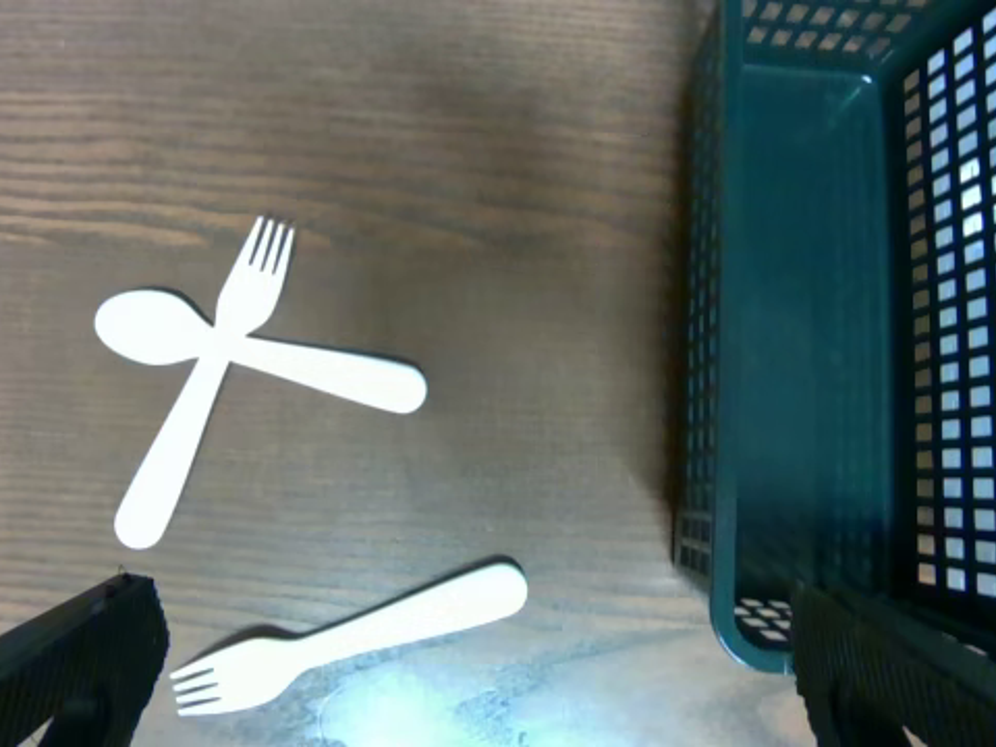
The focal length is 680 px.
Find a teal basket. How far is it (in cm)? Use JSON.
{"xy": [884, 449], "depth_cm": 31.7}
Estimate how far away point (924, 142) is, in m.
0.317
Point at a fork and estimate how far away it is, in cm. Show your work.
Pixel: (243, 675)
Edge pixels: (178, 697), (526, 581)
Size in pixels = √((526 − 178)² + (697 − 581)²) = 367 px
Physical size ≈ 16.0 cm
Distance from the camera = focal length × physical size ÷ size in pixels = 680 × 16.0 ÷ 367 = 29.6 cm
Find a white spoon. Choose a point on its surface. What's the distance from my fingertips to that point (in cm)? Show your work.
Where the fingertips would meet: pixel (460, 614), depth ≈ 9.5 cm
White spoon: pixel (152, 328), depth ≈ 31.8 cm
Ahead = object depth − fingertip depth = 31.8 − 9.5 = 22.3 cm
Right of the fingertips ≈ -14.8 cm
Down from the fingertips ≈ -5.6 cm
Distance = √(ahead² + right² + down²) = √(22.3² + (-14.8)² + (-5.6)²) = 27.3 cm
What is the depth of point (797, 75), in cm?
35.0
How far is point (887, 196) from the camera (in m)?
0.338
